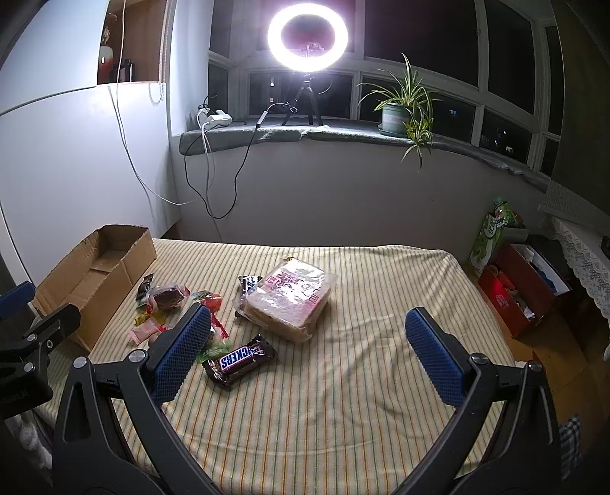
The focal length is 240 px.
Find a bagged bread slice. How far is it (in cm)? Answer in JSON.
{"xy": [286, 303], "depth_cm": 27.9}
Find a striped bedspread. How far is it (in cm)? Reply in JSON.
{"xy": [346, 411], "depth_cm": 19.3}
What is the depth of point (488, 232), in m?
0.697
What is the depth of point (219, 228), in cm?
82.3
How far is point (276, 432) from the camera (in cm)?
17.2
